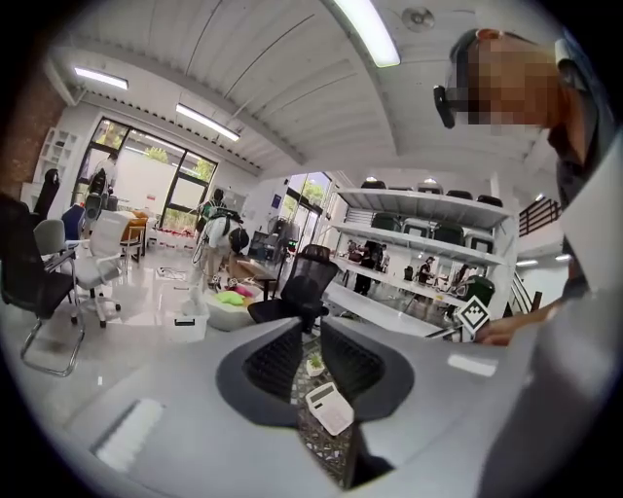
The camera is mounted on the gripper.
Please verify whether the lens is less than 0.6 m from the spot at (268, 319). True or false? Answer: false
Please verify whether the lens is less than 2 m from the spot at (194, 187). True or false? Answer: false
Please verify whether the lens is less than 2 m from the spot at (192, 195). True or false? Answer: false
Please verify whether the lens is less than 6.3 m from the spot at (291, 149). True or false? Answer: true
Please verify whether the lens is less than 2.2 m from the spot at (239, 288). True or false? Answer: true
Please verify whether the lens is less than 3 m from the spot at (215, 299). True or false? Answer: true
